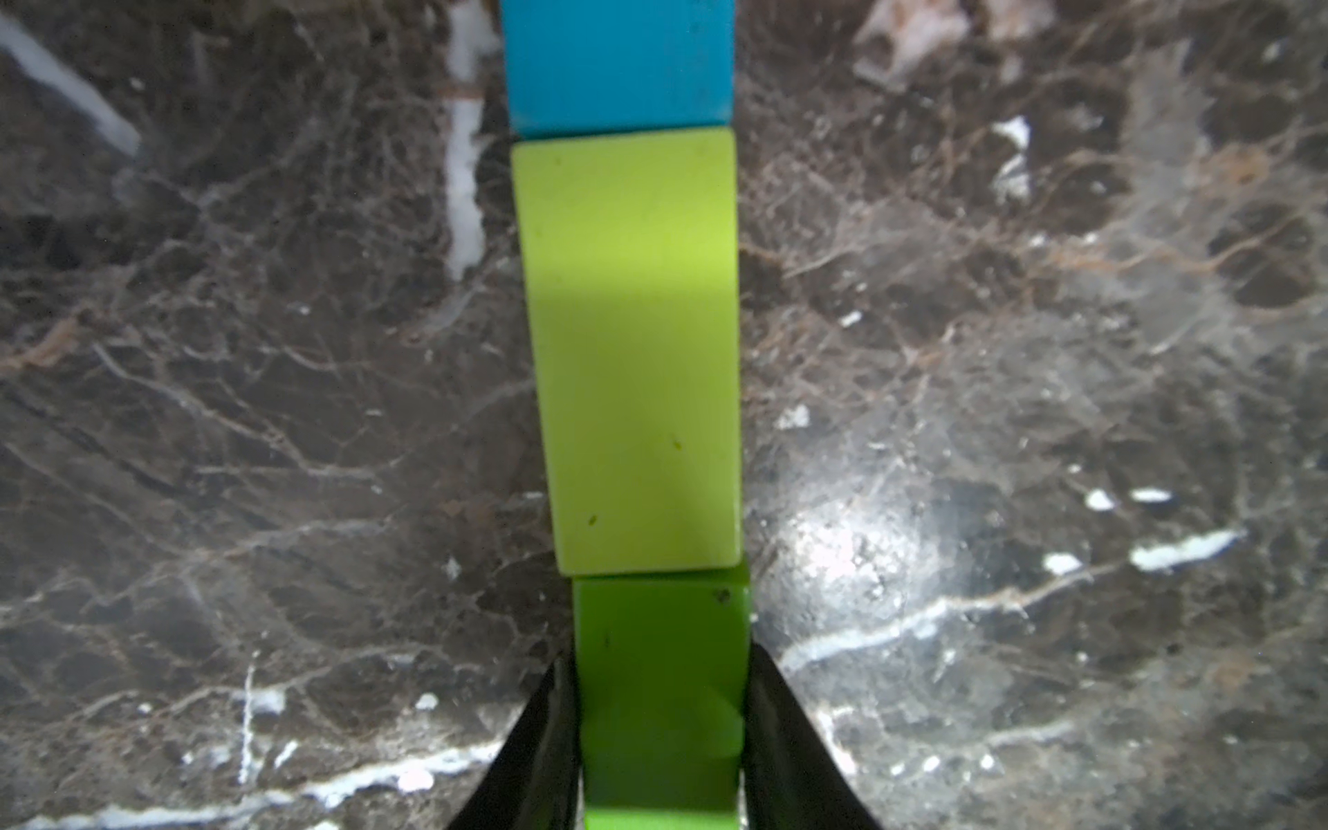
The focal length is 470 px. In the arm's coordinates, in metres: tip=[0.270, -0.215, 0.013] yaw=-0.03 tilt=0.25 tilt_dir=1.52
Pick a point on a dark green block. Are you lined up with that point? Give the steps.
Dark green block: pixel (660, 689)
Going straight down, the gripper lands at: (652, 666)
Error right in the image ≈ 0.002 m
Error up in the image ≈ 0.008 m (measured in the arm's xy plane; from this camera angle, the point appears below the landing spot)
Image right, in the arm's axes = (cos(yaw), sin(yaw)) = (cos(-0.03), sin(-0.03)) = (1.000, -0.030)
Image up, in the arm's axes = (-sin(yaw), cos(yaw)) = (0.030, 1.000)
Move = error right · image right + error up · image up = 0.002 · (1.000, -0.030) + 0.008 · (0.030, 1.000) = (0.002, 0.008) m
New position = tip + move = (0.270, -0.215) + (0.002, 0.008) = (0.272, -0.207) m
Length of the move = √(0.002² + 0.008²) = 0.008 m
Lined up (within 0.02 m)? 0.008 < 0.02, so yes
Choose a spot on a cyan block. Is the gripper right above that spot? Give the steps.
Cyan block: pixel (617, 64)
Going straight down, the gripper lands at: (652, 666)
Error right in the image ≈ -0.005 m
Error up in the image ≈ 0.097 m
Image right, in the arm's axes = (cos(yaw), sin(yaw)) = (cos(-0.03), sin(-0.03)) = (1.000, -0.030)
Image up, in the arm's axes = (-sin(yaw), cos(yaw)) = (0.030, 1.000)
Move = error right · image right + error up · image up = -0.005 · (1.000, -0.030) + 0.097 · (0.030, 1.000) = (-0.002, 0.097) m
New position = tip + move = (0.270, -0.215) + (-0.002, 0.097) = (0.268, -0.118) m
Length of the move = √((-0.002)² + 0.097²) = 0.097 m
Lined up (within 0.02 m)? 0.097 ≥ 0.02, so no
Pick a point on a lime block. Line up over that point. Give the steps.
Lime block: pixel (633, 344)
Going straight down, the gripper lands at: (652, 666)
Error right in the image ≈ -0.003 m
Error up in the image ≈ 0.064 m
Image right, in the arm's axes = (cos(yaw), sin(yaw)) = (cos(-0.03), sin(-0.03)) = (1.000, -0.030)
Image up, in the arm's axes = (-sin(yaw), cos(yaw)) = (0.030, 1.000)
Move = error right · image right + error up · image up = -0.003 · (1.000, -0.030) + 0.064 · (0.030, 1.000) = (-0.001, 0.064) m
New position = tip + move = (0.270, -0.215) + (-0.001, 0.064) = (0.269, -0.151) m
Length of the move = √((-0.001)² + 0.064²) = 0.064 m
Lined up before moving (within 0.02 m)? 0.064 ≥ 0.02, so no
